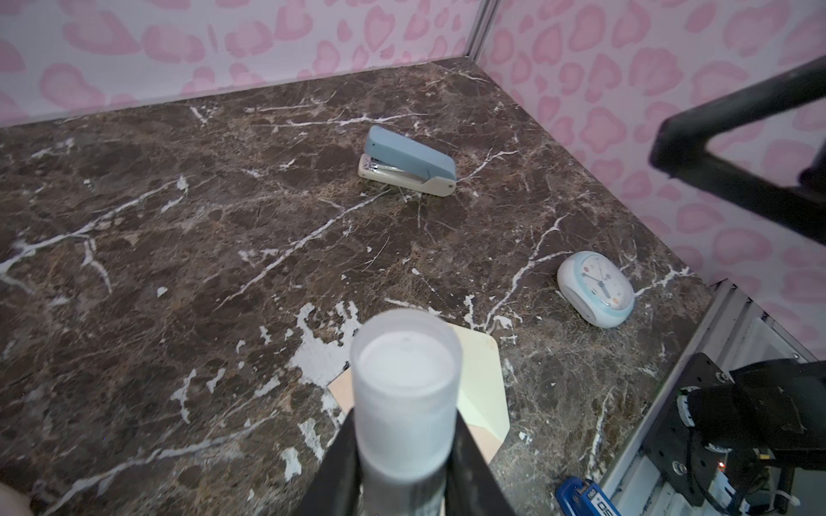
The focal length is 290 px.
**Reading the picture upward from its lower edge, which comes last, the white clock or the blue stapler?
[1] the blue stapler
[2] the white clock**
1

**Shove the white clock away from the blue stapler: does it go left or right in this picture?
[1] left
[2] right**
2

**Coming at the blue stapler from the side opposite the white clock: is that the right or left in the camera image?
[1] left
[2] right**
1

